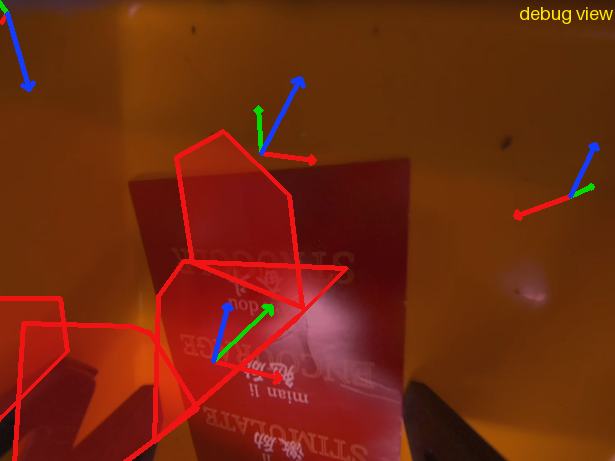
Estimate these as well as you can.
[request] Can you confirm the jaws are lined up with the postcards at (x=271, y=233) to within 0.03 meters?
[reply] no
